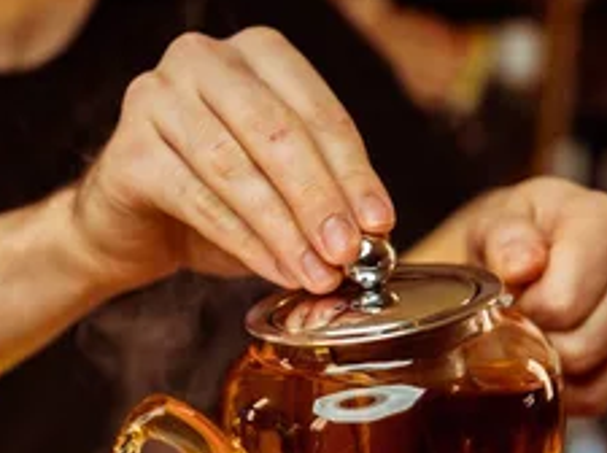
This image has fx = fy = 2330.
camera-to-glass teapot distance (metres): 0.74
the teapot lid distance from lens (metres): 0.76
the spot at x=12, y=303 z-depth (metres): 1.00
